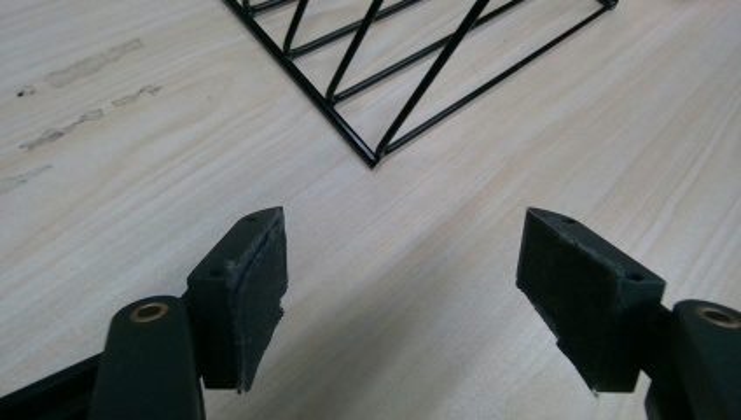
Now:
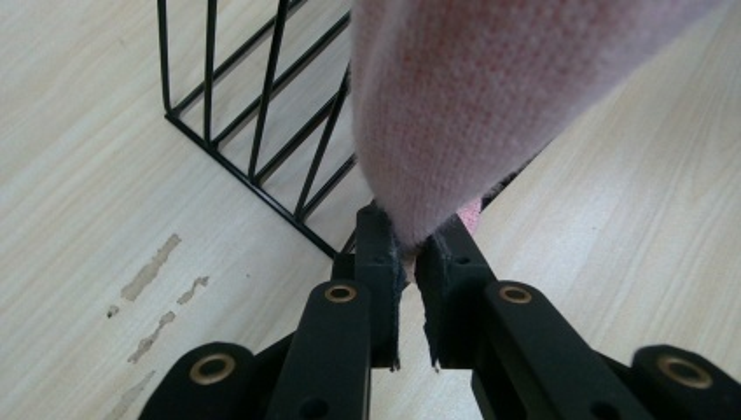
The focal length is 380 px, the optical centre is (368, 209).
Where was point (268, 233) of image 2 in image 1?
[248, 64]
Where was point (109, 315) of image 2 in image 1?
[19, 94]
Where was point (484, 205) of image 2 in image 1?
hidden
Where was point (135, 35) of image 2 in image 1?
out of view
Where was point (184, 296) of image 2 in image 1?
[123, 99]
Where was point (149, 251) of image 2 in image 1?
[101, 46]
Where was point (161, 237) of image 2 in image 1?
[121, 37]
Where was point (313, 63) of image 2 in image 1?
out of view
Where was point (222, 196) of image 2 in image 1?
[208, 20]
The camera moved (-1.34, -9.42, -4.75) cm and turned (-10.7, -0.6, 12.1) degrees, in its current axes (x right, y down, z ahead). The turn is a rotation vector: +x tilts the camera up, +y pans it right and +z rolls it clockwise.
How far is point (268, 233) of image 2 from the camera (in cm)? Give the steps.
In image 1: (248, 64)
Lens distortion: small
With the camera's turn undone = (248, 64) rotated by (10.7, 0.6, -12.1) degrees = (204, 9)
Disparity in y = 9 - 233 = -224 px
Pixels from centre = 9 - 209 = -200 px
Depth = (focal length * move down - pixels from centre * move ahead) / disparity = (380 * (-9.42) - (-200) * (-4.75)) / (-224) = (-3579.6 - 950) / (-224) = -4529.6 / (-224) = 20.2 cm
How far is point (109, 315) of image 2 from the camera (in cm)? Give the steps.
In image 1: (19, 94)
Lens distortion: small
With the camera's turn undone = (19, 94) rotated by (10.7, 0.6, -12.1) degrees = (-18, 95)
Disparity in y = 95 - 315 = -220 px
Pixels from centre = 95 - 209 = -114 px
Depth = (focal length * move down - pixels from centre * move ahead) / disparity = (380 * (-9.42) - (-114) * (-4.75)) / (-220) = (-3579.6 - 541.5) / (-220) = -4121.1 / (-220) = 18.7 cm
